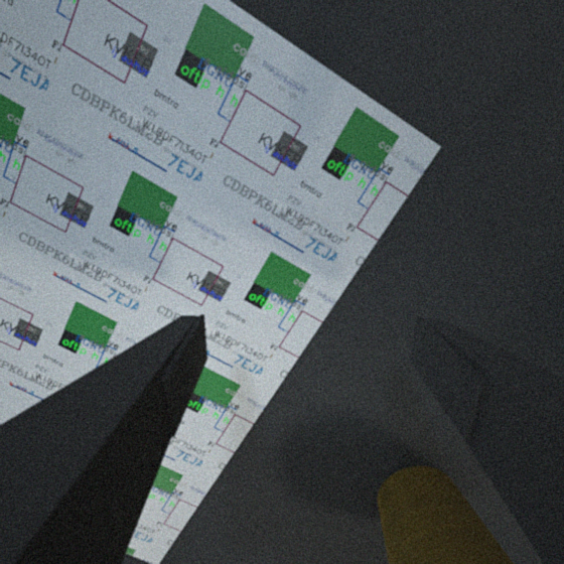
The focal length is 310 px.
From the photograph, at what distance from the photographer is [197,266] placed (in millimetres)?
149

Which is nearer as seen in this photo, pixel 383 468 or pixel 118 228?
pixel 118 228

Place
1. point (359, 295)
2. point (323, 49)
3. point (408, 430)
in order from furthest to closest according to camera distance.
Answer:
point (408, 430) → point (359, 295) → point (323, 49)

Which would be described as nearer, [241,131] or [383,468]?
[241,131]

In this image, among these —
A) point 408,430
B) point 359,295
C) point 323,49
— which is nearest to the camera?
point 323,49

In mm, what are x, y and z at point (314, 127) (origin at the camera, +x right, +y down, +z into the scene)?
(14, -66, 132)

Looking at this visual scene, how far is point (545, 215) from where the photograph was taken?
0.463 ft

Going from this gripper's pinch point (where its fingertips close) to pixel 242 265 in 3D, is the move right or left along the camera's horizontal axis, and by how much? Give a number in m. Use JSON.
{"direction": "left", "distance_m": 0.029}

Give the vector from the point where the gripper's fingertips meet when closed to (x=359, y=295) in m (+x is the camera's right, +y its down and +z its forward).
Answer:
(0.028, -0.013, 0.043)

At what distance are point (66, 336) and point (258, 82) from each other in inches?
6.04

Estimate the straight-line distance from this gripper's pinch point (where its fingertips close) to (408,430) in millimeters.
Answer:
109

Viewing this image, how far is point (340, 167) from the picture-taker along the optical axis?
0.447 feet

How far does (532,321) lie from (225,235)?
0.158 meters

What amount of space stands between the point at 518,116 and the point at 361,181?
70mm

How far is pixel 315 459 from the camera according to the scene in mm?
180

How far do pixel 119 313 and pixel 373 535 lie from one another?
204 mm

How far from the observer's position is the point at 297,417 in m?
0.172

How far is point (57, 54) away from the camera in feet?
0.412

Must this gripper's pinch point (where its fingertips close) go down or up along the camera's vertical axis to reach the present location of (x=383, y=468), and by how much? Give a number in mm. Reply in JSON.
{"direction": "down", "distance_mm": 90}

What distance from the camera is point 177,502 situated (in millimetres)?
189

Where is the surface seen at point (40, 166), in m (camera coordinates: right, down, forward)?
(-0.107, -0.051, 0.137)

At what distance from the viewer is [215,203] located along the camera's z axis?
0.462 ft

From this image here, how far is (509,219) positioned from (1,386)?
0.272 m

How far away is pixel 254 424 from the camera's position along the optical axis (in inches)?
6.83

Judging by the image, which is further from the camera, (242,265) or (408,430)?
(408,430)

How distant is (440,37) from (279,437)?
0.203 meters

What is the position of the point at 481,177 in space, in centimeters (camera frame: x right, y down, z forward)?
(8.9, -4.6, 13.7)
